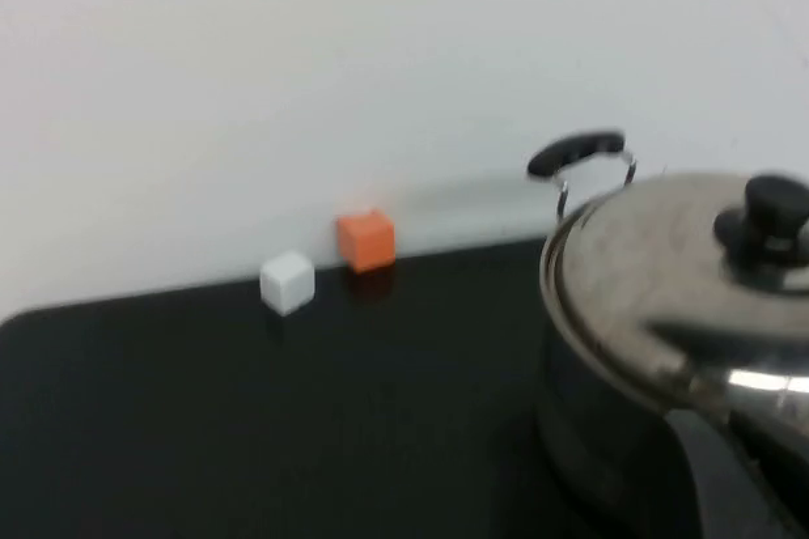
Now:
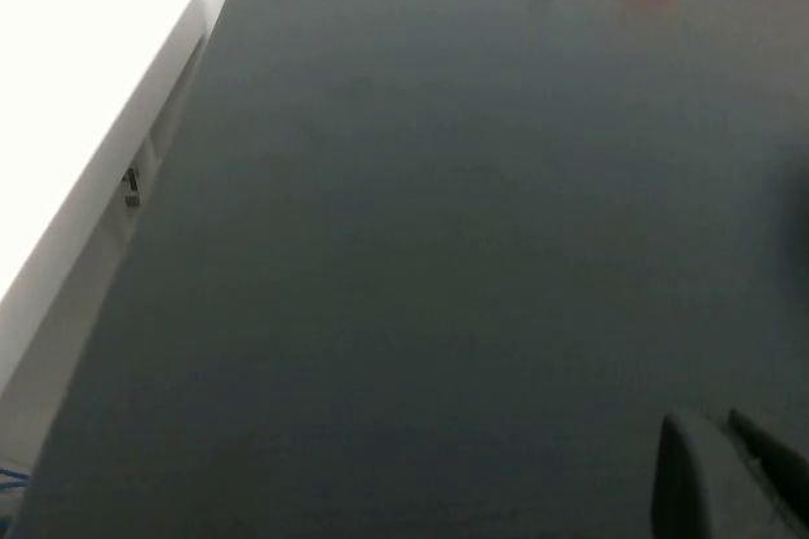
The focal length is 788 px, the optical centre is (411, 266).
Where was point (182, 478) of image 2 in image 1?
out of view
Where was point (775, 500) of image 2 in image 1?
on the gripper
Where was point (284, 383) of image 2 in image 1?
out of view
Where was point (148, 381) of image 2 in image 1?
out of view
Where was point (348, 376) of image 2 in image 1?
out of view
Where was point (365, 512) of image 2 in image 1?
out of view
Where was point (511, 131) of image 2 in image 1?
out of view
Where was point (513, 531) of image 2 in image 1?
out of view
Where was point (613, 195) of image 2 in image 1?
out of view
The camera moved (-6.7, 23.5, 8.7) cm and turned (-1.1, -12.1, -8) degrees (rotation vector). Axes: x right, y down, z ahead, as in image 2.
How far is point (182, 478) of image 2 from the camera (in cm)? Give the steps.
Match in image 1: out of view, so can't triangulate
Depth ≈ 22.5 cm
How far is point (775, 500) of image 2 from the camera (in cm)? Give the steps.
Match in image 1: it moves with the camera, so can't triangulate
Depth ≈ 8.6 cm
